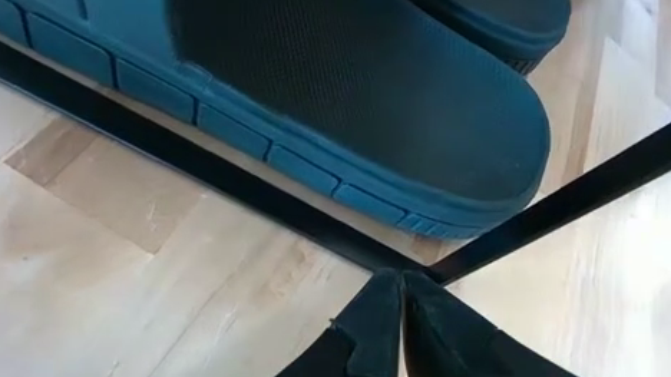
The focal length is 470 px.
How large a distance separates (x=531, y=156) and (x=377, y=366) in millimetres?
119

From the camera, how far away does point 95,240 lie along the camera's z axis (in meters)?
0.124

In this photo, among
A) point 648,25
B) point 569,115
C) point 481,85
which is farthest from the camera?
point 648,25

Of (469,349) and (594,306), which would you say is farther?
(594,306)

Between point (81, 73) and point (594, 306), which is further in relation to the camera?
point (594, 306)

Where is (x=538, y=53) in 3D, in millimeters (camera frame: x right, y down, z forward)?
(85, -56, 192)

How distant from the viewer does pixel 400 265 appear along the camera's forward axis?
15.3 cm

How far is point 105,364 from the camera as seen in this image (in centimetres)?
11.2

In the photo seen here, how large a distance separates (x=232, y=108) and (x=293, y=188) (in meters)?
0.036

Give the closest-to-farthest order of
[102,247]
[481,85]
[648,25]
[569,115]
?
[102,247], [481,85], [569,115], [648,25]

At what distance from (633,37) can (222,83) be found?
29.9 cm

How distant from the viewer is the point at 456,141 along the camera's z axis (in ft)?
0.480

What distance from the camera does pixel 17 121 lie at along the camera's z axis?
0.130 meters

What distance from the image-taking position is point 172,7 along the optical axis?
0.113 meters

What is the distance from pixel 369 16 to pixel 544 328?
0.423 ft

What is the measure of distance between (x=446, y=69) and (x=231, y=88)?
7.6cm

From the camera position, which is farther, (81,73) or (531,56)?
(531,56)

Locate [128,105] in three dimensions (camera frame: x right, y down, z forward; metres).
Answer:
(-0.061, -0.025, 0.141)

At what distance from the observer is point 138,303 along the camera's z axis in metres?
0.121

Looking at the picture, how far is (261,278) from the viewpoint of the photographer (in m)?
0.136

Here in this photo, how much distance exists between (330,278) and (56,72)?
9.9 cm

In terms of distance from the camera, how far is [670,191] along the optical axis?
0.242 m

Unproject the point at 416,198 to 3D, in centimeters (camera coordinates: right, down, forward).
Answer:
(2.3, 0.3, 13.3)
